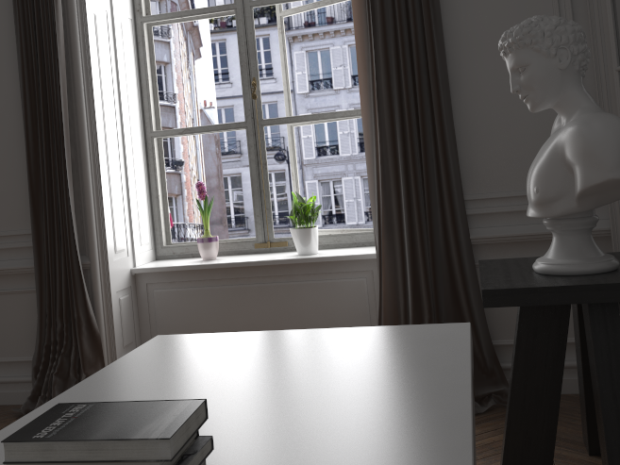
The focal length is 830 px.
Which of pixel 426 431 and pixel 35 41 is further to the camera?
pixel 35 41

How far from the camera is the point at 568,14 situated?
13.2ft

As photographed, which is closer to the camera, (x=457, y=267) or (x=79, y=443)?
(x=79, y=443)

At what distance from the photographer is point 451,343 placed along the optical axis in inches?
82.1

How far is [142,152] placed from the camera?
5.17 metres

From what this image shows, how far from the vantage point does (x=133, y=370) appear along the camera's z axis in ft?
6.78

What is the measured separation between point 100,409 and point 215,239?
3.65 metres

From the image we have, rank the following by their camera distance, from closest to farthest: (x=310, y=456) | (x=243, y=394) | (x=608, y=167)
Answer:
(x=310, y=456)
(x=243, y=394)
(x=608, y=167)

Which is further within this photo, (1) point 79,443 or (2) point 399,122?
(2) point 399,122

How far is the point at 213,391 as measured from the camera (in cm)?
181

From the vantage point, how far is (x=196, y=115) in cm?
795

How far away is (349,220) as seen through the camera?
7936 mm

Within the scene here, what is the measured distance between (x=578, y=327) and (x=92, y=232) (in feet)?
8.44

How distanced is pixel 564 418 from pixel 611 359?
1.08 meters

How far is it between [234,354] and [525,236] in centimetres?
235

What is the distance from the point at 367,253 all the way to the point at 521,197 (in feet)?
2.99

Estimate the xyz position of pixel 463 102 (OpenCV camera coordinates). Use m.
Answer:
(0.76, -0.65, 4.17)

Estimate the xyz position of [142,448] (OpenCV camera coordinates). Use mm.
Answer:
(-236, 301, 1191)

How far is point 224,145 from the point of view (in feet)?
26.2

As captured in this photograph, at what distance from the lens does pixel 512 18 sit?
161 inches

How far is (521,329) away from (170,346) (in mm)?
1410

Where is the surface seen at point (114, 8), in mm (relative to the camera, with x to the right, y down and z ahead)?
(-1171, -1339, 4839)

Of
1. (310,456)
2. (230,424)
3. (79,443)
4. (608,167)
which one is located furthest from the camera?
(608,167)
